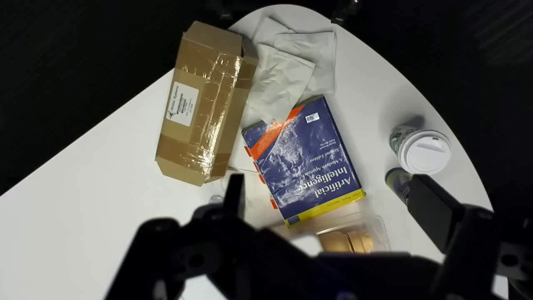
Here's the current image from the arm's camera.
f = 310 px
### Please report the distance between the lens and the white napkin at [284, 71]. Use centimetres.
The depth is 60.5 centimetres.

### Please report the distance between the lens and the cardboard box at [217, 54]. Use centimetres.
The depth is 55.8 centimetres.

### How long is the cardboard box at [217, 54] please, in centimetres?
It measures roughly 31.3 centimetres.

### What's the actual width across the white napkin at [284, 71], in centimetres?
Something like 10.0 centimetres.

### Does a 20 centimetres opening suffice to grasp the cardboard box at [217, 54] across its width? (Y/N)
Y

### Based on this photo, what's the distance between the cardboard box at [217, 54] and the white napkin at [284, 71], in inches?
I get 5.3 inches.

